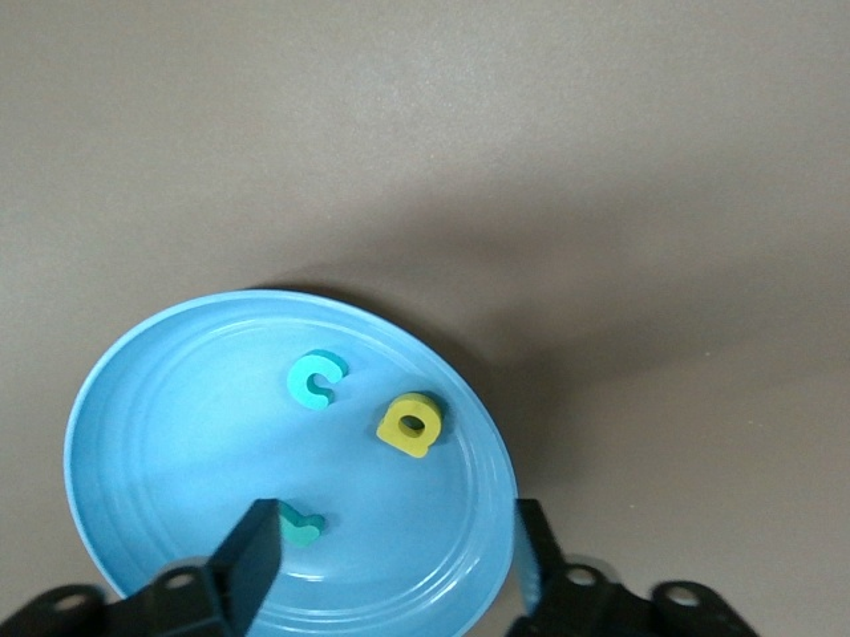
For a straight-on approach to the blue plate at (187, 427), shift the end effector 9.9 centimeters to the left and 0.9 centimeters up.
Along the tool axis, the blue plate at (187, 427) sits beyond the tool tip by 6.8 centimeters.
